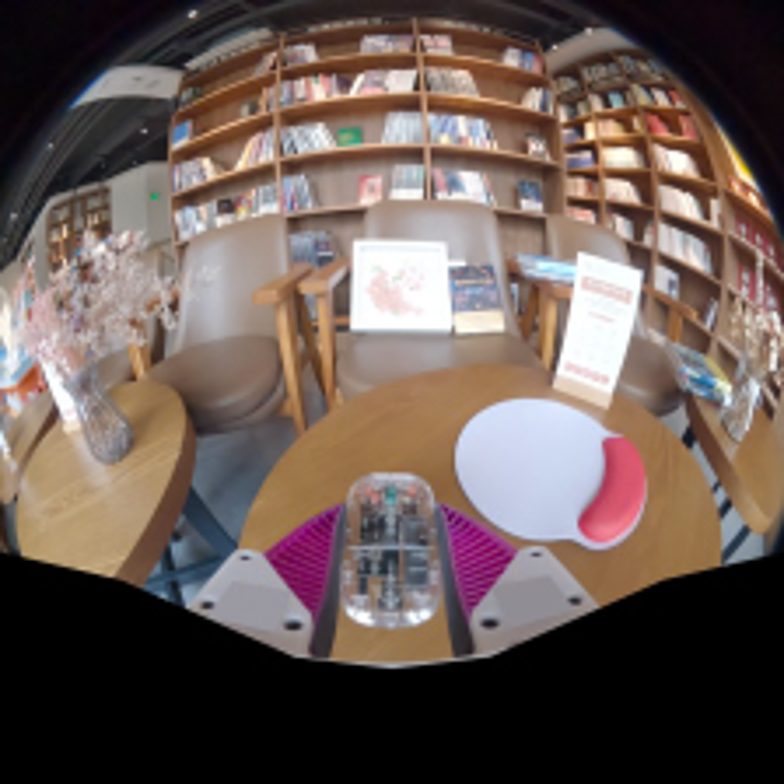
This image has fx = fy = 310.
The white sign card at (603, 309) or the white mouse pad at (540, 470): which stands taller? white sign card
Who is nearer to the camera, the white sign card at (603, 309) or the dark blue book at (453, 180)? white sign card
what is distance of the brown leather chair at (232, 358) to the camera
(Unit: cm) 80.5
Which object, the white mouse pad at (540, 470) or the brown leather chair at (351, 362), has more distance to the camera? brown leather chair
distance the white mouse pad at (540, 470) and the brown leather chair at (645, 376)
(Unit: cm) 69.1
